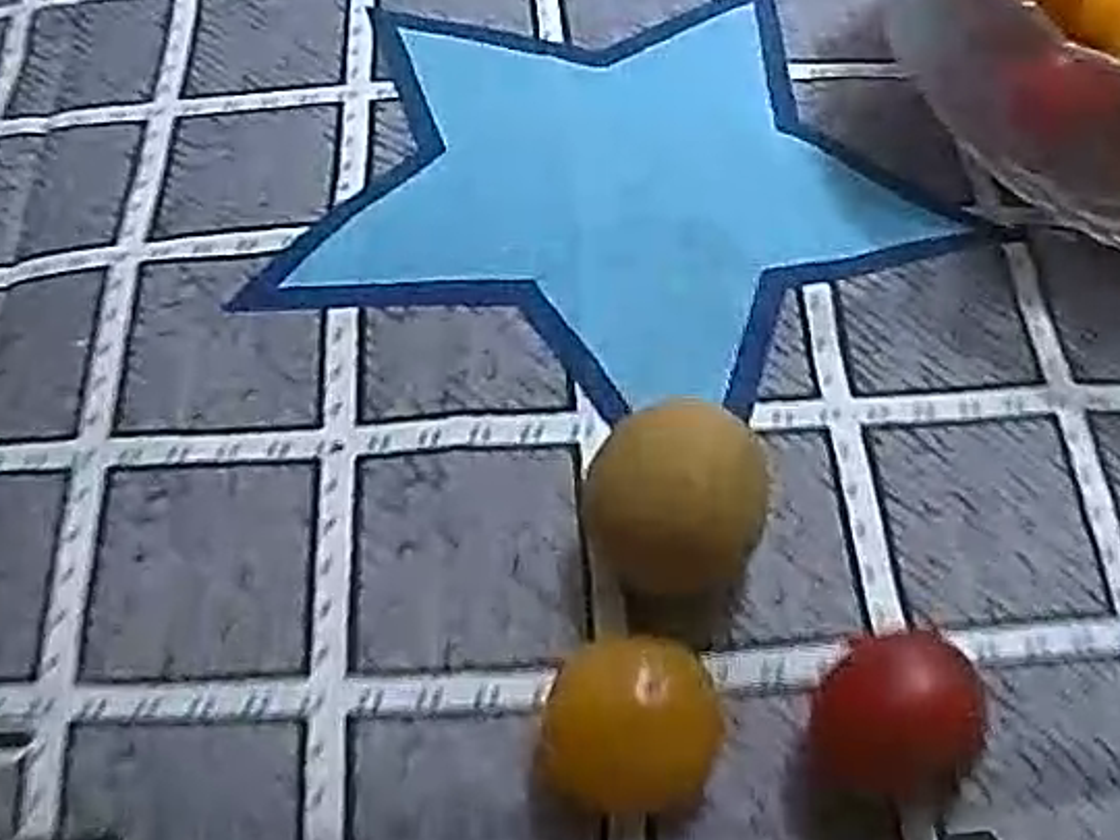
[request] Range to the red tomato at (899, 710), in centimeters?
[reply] around 14 centimeters
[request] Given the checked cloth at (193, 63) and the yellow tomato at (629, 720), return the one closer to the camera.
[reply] the yellow tomato
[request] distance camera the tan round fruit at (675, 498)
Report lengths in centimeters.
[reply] around 16 centimeters
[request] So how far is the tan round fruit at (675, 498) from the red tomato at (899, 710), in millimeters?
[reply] around 40 millimeters
